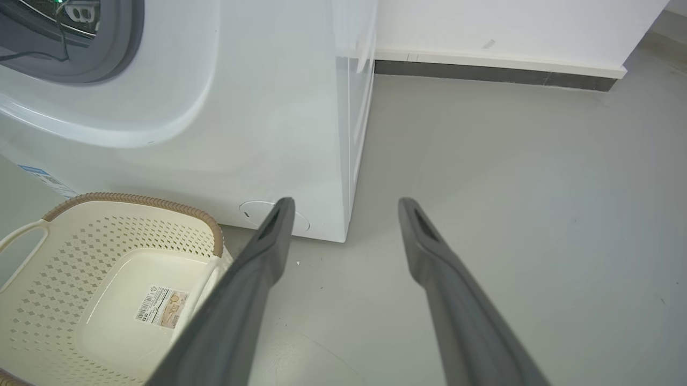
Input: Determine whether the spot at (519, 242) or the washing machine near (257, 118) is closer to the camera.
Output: washing machine near (257, 118)
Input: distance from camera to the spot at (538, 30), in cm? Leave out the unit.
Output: 63.7
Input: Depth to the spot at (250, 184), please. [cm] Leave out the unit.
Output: 35.3
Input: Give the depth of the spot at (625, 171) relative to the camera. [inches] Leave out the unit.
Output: 22.0
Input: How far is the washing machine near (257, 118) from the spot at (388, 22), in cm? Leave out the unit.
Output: 63.4
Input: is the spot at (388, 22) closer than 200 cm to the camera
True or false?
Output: true
